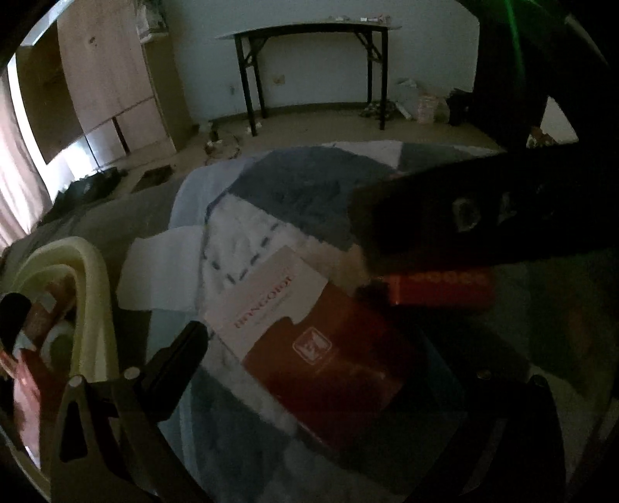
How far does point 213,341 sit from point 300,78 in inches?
75.61

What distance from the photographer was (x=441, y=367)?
72 mm

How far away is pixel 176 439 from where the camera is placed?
0.297 feet

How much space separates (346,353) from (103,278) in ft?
0.58

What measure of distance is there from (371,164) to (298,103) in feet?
5.92

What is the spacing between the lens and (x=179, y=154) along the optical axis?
137.5 centimetres

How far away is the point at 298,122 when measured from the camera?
150.7cm

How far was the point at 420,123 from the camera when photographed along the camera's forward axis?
1.51 metres

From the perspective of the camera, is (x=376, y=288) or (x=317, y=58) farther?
(x=317, y=58)

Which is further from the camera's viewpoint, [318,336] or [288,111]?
[288,111]

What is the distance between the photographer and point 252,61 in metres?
1.25

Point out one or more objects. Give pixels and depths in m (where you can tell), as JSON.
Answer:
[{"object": "cream basin", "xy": [92, 310]}, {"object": "dark red-and-white box", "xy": [309, 336], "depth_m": 0.100}]

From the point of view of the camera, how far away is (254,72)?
135.3 centimetres

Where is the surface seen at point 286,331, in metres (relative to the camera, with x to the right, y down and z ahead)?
(-0.009, 0.034, 0.102)

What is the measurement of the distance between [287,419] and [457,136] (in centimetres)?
200.3

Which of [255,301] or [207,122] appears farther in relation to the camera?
[207,122]

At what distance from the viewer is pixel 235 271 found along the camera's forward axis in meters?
0.15

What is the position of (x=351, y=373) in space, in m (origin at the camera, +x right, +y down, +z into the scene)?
(0.018, 0.047, 0.087)
